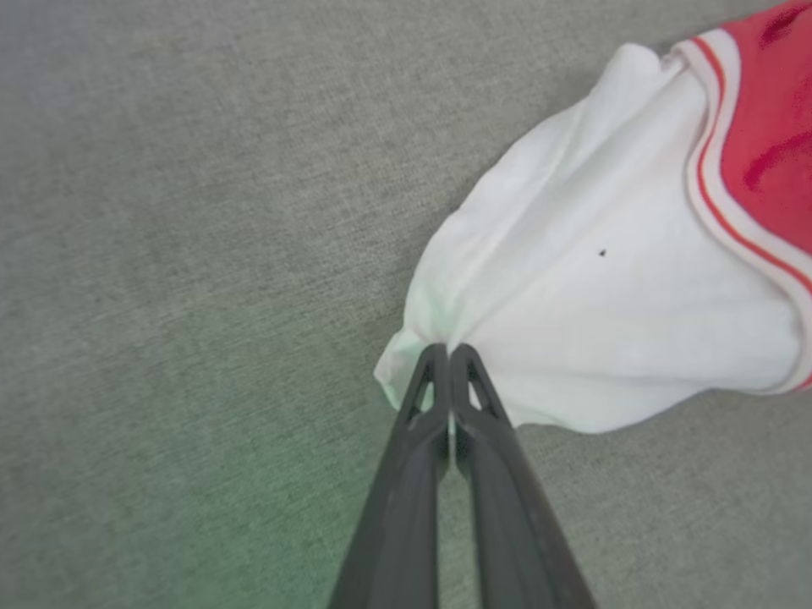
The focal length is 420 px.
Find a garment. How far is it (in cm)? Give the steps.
Position in the image: (718, 235)
Endpoints: (659, 59), (724, 387)
Size in the image = sqrt((724 - 659)**2 + (387 - 59)**2) = 334 px
Physical size ~ 12.3 cm
Distance from the camera = focal length * physical size / size in the image = 420 * 12.3 / 334 = 15.5 cm
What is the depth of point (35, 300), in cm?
11.3
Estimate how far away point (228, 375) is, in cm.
11.7
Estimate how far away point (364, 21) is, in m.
0.152
